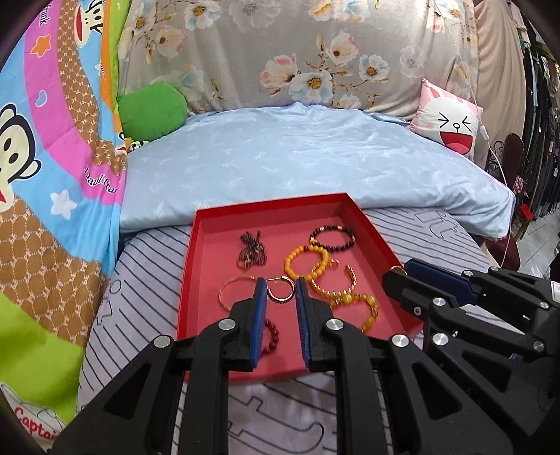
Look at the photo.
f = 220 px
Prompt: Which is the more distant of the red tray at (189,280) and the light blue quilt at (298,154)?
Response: light blue quilt

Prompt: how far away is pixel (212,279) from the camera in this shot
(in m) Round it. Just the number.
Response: 0.27

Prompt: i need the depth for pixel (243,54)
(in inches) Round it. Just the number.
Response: 28

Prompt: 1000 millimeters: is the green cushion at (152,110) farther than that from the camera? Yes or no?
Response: No

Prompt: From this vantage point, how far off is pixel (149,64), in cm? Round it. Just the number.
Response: 65

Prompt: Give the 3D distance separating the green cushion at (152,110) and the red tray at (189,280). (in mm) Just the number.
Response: 818

